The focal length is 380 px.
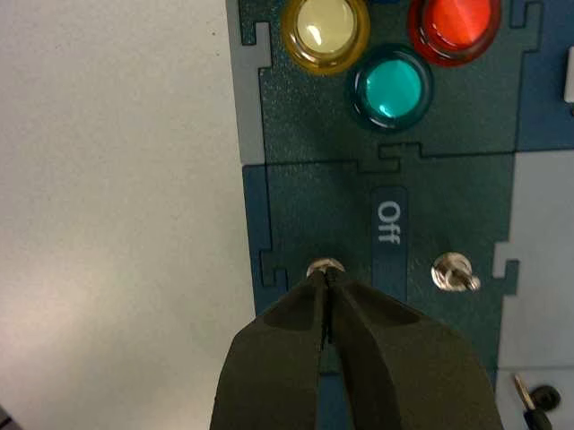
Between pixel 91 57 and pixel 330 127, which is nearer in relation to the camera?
pixel 330 127

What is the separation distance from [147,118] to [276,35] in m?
0.128

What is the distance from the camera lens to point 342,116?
14.9cm

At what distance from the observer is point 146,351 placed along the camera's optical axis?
0.933ft

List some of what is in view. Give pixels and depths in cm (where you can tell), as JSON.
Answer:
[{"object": "bottom switch", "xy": [322, 265]}, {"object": "strip", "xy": [389, 225], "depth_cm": 15.8}]

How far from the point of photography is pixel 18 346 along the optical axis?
292 millimetres

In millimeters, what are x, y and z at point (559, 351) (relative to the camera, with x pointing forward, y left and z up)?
(166, -123, -62)

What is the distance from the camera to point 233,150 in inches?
9.53

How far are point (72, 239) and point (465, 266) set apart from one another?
24.8cm

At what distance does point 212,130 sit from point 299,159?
0.104m

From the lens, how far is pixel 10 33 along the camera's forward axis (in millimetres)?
234

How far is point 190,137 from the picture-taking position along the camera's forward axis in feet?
0.794

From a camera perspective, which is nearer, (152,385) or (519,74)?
(519,74)

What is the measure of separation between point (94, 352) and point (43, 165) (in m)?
0.141

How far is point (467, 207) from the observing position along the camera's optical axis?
0.503 ft

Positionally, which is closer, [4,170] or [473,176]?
[473,176]

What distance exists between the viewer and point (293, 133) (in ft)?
0.498

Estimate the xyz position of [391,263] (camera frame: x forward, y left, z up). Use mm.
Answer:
(162, -45, -21)
